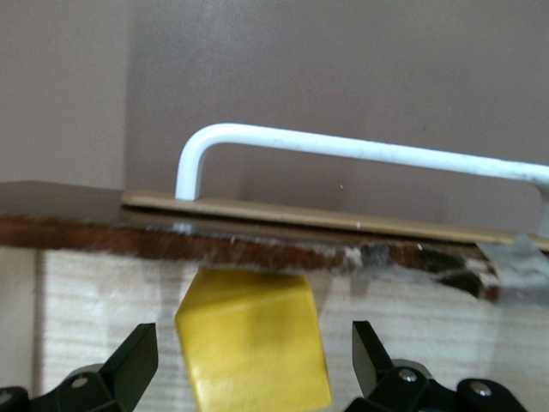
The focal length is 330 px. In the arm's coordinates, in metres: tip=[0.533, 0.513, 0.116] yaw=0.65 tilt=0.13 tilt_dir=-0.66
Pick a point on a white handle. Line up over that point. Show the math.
White handle: pixel (232, 133)
Spot straight below the gripper: (254, 328)
Offset right in the image ≈ -0.006 m
Offset up in the image ≈ 0.095 m
Image right, in the arm's axes = (cos(yaw), sin(yaw)) = (cos(0.65), sin(0.65)) = (0.796, 0.605)
Image up, in the arm's axes = (-sin(yaw), cos(yaw)) = (-0.605, 0.796)
Move = offset right × image right + offset up × image up = -0.006 × (0.796, 0.605) + 0.095 × (-0.605, 0.796) = (-0.062, 0.072) m
Target = tip + move = (0.533, 0.513) + (-0.062, 0.072) = (0.471, 0.585) m
Distance to move = √((-0.062)² + 0.072²) = 0.095 m
Lined up already (within 0.02 m)? 0.095 ≥ 0.02, so no
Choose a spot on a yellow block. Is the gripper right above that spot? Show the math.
Yellow block: pixel (249, 330)
Spot straight below the gripper: (254, 328)
Offset right in the image ≈ 0.000 m
Offset up in the image ≈ 0.029 m
Image right, in the arm's axes = (cos(yaw), sin(yaw)) = (cos(0.65), sin(0.65)) = (0.796, 0.605)
Image up, in the arm's axes = (-sin(yaw), cos(yaw)) = (-0.605, 0.796)
Move = offset right × image right + offset up × image up = 0.000 × (0.796, 0.605) + 0.029 × (-0.605, 0.796) = (-0.018, 0.023) m
Target = tip + move = (0.533, 0.513) + (-0.018, 0.023) = (0.515, 0.536) m
Distance to move = √((-0.018)² + 0.023²) = 0.029 m
Lined up (within 0.02 m)? 0.029 ≥ 0.02, so no
